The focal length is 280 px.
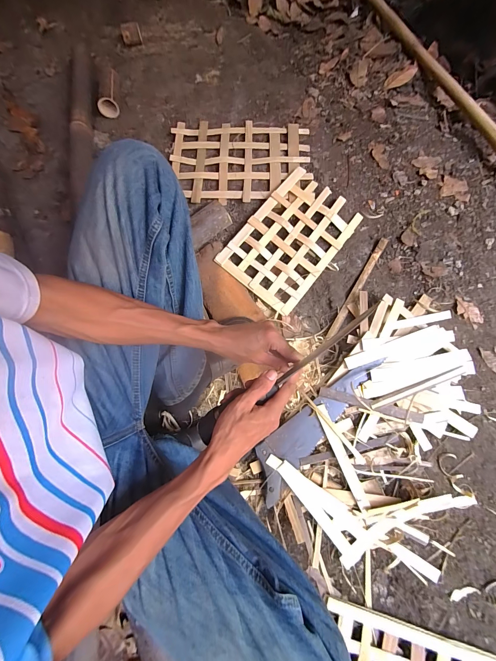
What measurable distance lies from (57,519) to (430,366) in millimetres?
694

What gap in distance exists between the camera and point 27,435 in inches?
11.11

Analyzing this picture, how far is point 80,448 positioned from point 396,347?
0.627 m

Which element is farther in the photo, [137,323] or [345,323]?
[345,323]

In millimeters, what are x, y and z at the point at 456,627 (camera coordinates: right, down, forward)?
(398, 568, 540)

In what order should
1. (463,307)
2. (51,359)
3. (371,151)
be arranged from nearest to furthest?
(51,359), (463,307), (371,151)

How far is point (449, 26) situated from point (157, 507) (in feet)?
5.112

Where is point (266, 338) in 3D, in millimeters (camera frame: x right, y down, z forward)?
(29, 12, 427)

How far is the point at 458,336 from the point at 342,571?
0.576 metres

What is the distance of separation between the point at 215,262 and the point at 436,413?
614mm

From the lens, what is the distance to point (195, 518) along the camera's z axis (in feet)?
1.249

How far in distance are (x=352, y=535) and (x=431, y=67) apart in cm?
130.7

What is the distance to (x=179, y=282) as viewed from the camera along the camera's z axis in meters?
0.493

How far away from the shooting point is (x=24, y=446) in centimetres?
27.4

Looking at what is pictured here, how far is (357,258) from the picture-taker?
0.730 meters

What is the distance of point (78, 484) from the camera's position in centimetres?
30.1

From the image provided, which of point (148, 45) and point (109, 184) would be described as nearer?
point (109, 184)

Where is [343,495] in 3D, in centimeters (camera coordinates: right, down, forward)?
(20.0, 34.6, 59.1)

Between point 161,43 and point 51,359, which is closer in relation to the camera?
point 51,359

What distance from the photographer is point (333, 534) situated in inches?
22.38

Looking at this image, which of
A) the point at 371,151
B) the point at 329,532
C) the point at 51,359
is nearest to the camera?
the point at 51,359

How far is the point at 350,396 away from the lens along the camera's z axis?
2.050ft

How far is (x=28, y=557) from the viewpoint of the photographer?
0.232 m
